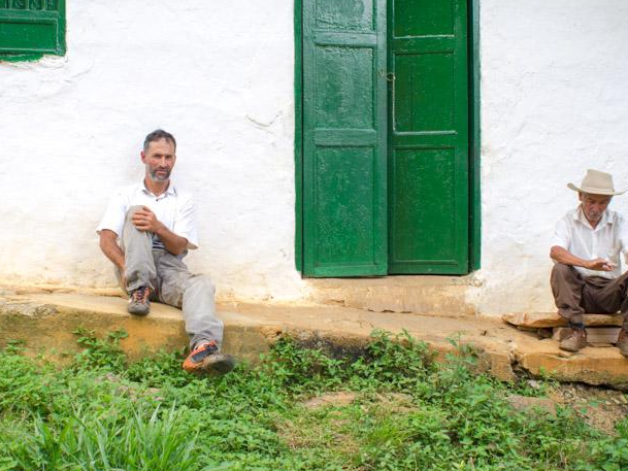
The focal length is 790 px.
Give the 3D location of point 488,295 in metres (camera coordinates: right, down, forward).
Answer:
(1.17, 0.40, 5.44)

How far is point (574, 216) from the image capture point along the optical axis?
4934 millimetres

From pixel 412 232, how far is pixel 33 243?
255 centimetres

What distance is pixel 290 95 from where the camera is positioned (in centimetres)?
520

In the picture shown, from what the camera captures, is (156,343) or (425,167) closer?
(156,343)

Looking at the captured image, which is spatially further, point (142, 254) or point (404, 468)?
point (142, 254)

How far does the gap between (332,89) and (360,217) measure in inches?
35.0

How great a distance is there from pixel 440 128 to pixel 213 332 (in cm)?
232

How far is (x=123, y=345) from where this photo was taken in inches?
170

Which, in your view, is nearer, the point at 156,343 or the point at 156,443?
the point at 156,443

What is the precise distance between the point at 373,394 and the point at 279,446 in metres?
0.79

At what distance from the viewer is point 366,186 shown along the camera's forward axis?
538 cm

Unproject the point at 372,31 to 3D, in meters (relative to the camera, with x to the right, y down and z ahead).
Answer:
(0.40, -1.39, 5.38)

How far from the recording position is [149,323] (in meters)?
4.35

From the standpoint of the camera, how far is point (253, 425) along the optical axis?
378 cm

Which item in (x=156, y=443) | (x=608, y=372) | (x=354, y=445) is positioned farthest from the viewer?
(x=608, y=372)

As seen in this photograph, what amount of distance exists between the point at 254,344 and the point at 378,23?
2.38 meters

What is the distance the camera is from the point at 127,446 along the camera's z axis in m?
3.01

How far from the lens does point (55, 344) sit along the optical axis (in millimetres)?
4276

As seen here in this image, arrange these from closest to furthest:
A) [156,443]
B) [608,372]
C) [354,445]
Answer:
[156,443] → [354,445] → [608,372]

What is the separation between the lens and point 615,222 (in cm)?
489

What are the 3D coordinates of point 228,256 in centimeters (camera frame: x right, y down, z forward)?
(-56, 13, 516)

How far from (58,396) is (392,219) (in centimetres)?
281
